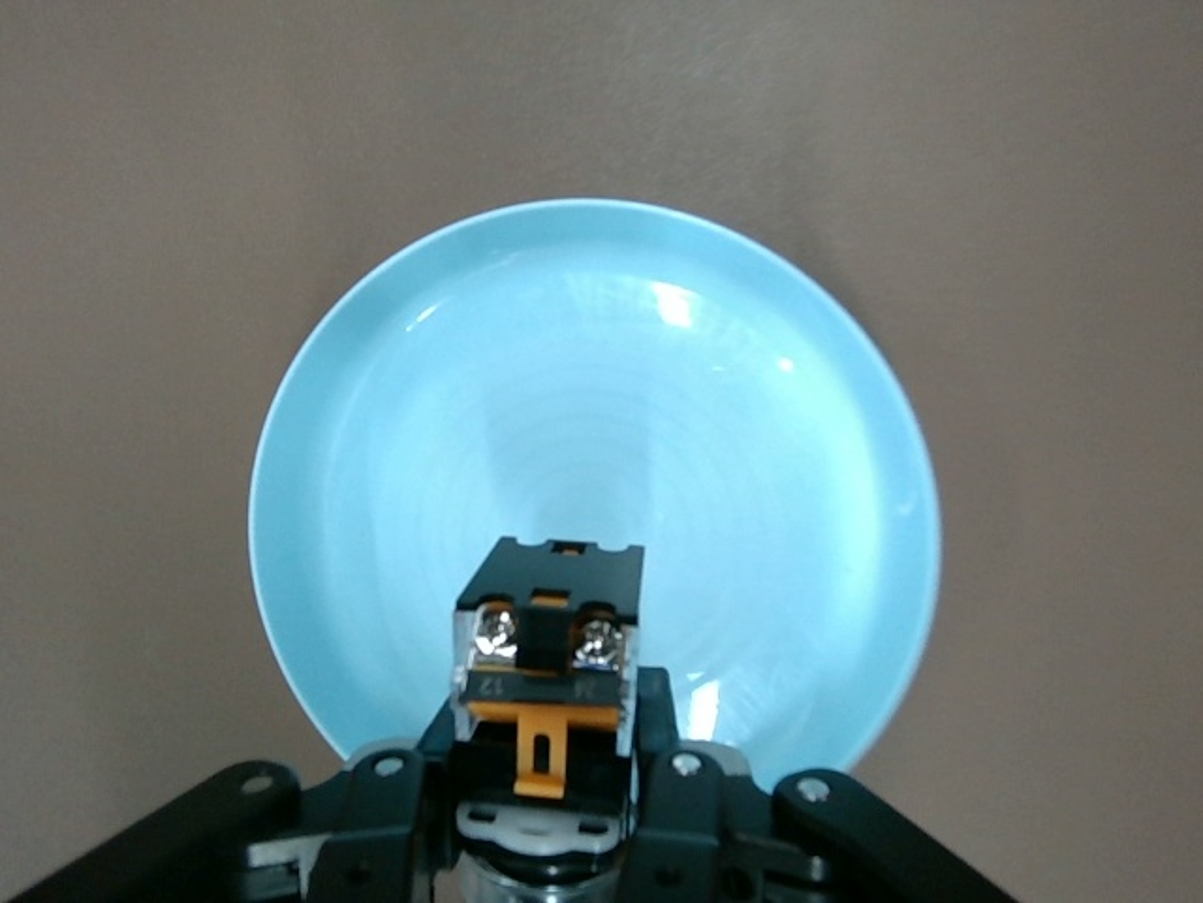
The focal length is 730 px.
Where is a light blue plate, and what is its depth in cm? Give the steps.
Location: (611, 375)
Edges: (257, 462), (937, 511)
Size in the image = sqrt((937 - 257)**2 + (511 - 462)**2) = 682 px
Real size ~ 18.2 cm
Depth = focal length * real size / size in the image = 730 * 18.2 / 682 = 19.5 cm
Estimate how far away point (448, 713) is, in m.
0.138
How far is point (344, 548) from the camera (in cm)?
21.5
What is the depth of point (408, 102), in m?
0.199
